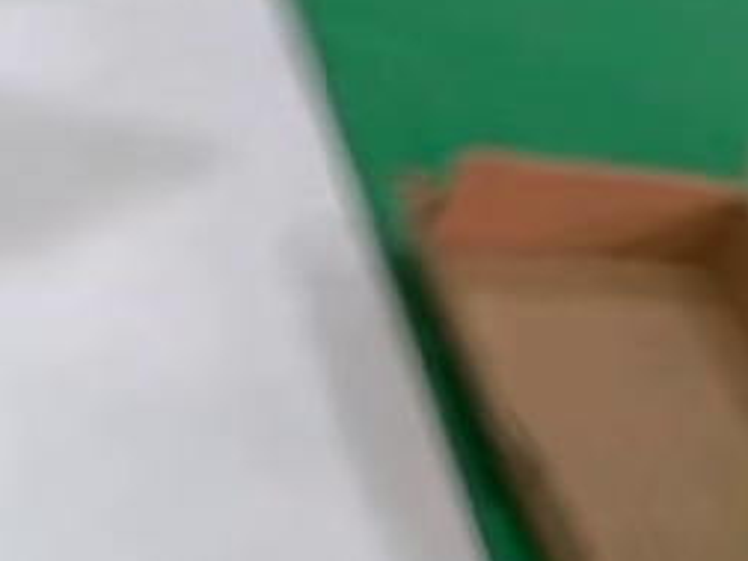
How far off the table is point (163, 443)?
0 mm

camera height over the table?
348 mm

